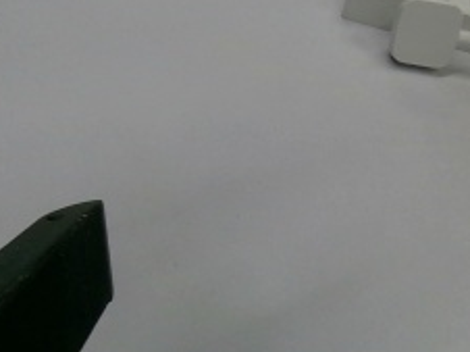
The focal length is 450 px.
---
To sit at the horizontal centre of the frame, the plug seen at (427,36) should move left.
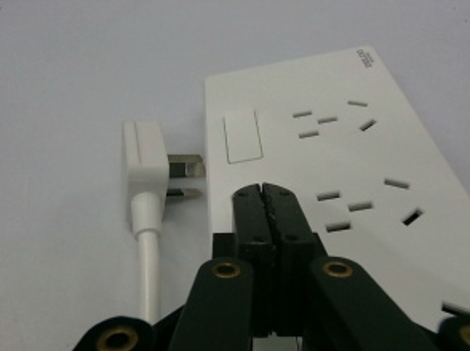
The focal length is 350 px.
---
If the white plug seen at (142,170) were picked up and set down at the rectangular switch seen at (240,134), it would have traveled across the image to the right.
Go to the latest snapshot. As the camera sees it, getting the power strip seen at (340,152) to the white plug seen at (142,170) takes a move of 75 mm to the left, 6 mm down and 2 mm forward.
